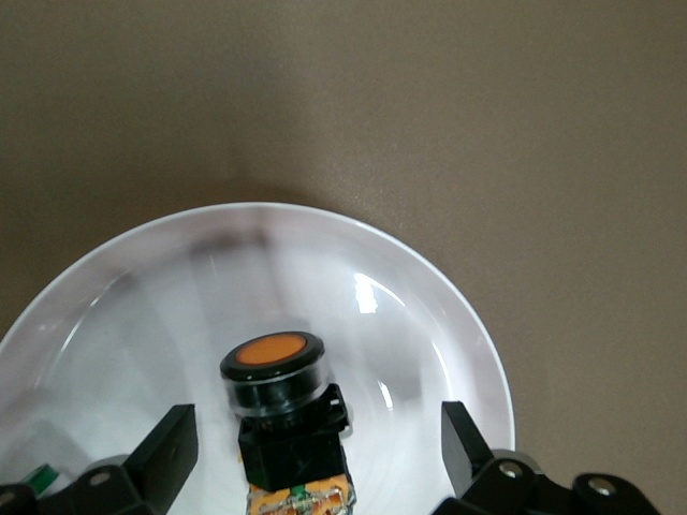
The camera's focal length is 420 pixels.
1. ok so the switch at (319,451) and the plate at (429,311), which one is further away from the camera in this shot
The plate is farther.
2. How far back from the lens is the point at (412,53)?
Depth: 6.0 inches.
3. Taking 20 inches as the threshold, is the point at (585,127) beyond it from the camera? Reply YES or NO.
NO
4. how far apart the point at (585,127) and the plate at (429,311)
Around 3.9 inches, point to point.
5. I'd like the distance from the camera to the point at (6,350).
Approximately 5.0 inches.
